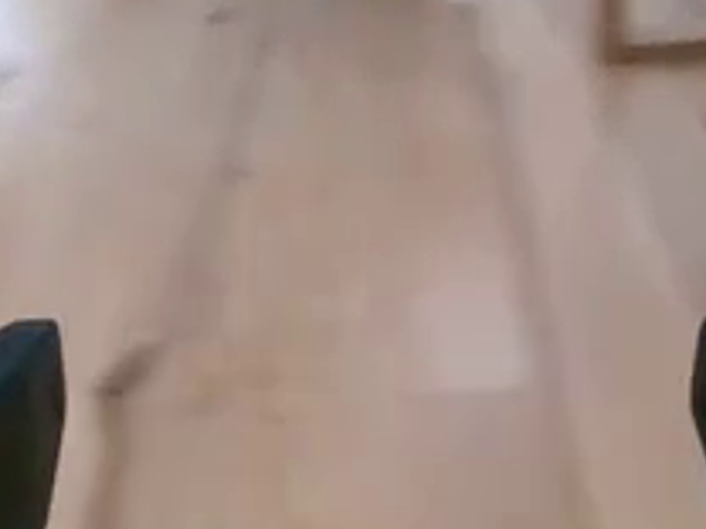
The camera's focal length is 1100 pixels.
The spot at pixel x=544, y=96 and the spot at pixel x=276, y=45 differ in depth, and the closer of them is the spot at pixel x=544, y=96.
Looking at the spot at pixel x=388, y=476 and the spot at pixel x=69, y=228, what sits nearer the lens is the spot at pixel x=388, y=476.
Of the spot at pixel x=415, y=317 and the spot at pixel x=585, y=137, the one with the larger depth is the spot at pixel x=585, y=137.
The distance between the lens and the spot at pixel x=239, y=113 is 48.9 centimeters.
